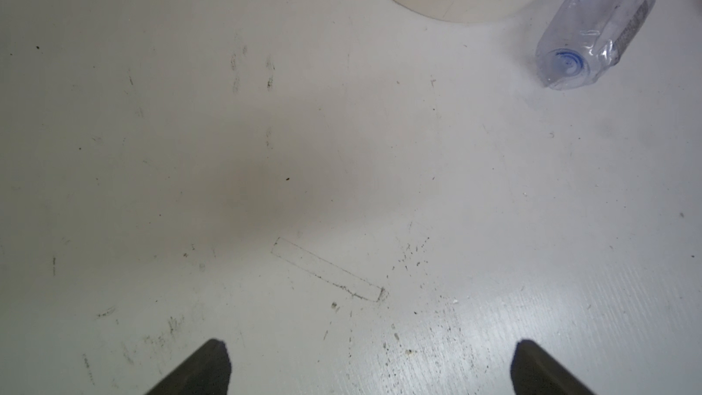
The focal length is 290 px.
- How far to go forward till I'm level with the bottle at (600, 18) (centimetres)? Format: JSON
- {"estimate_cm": 16.7}
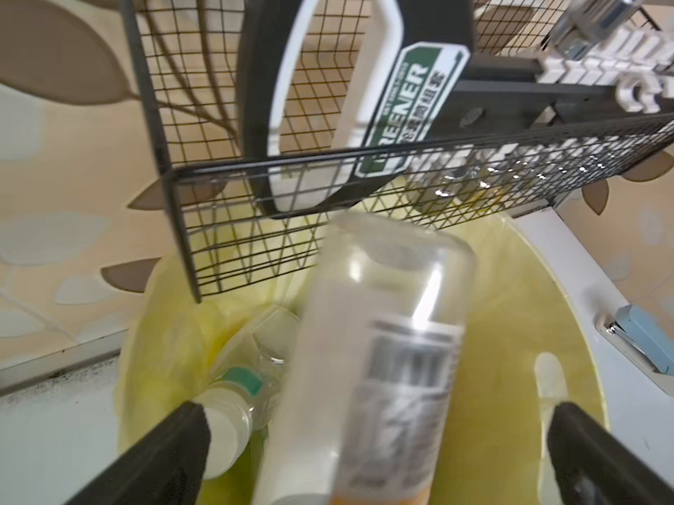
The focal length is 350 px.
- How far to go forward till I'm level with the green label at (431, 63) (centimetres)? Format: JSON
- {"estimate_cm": 7.9}
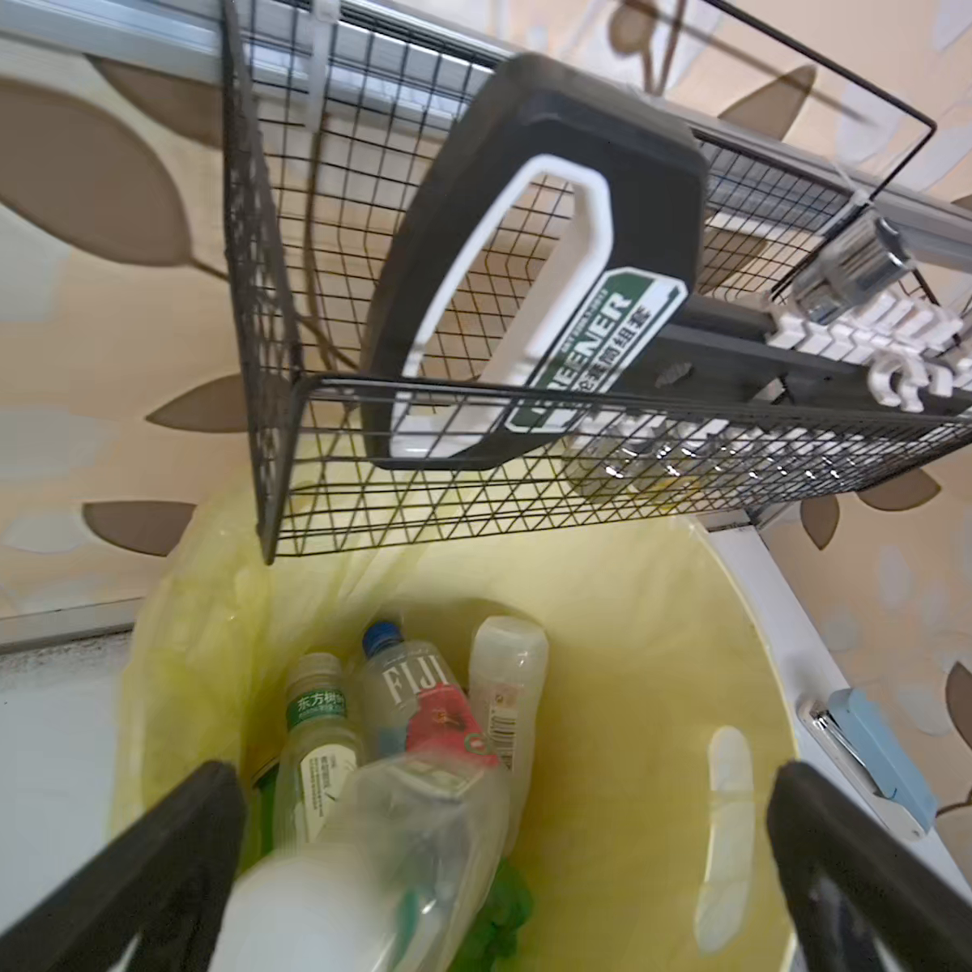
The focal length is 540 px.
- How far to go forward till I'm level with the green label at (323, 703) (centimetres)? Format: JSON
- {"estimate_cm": 14.0}
